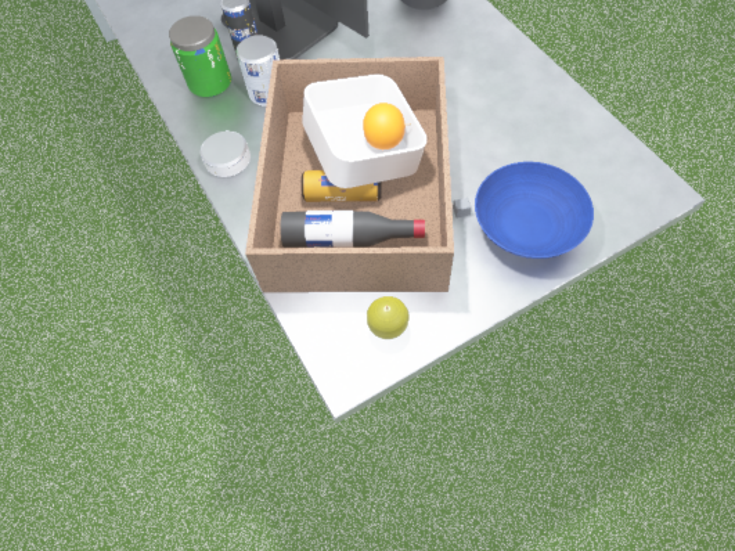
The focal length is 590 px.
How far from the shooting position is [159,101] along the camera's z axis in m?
1.182

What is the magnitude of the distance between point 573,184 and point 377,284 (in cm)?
37.2

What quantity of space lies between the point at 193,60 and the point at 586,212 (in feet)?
2.463

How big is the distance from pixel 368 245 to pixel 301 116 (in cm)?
33.9

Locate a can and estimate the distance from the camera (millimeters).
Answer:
(332, 193), 997 millimeters

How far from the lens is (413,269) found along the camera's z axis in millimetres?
880

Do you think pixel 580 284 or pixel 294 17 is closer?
pixel 294 17

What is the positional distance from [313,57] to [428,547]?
3.628ft

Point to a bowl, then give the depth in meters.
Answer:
(533, 209), 1.004 meters

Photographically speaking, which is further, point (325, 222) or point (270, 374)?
point (270, 374)

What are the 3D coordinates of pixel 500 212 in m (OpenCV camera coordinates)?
(0.227, -0.107, 1.003)

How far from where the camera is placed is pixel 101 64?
2.192 metres

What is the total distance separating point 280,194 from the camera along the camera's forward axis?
1050 mm

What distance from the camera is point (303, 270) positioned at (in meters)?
0.891

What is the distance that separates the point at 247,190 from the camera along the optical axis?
3.484ft

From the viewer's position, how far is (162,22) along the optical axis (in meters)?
1.300

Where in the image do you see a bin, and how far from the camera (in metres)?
(348, 133), 1.030 metres

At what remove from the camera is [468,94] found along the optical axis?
114.8cm

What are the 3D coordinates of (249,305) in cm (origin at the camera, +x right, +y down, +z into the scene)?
(-33.2, 8.4, 166.8)

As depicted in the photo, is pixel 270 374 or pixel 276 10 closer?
pixel 276 10
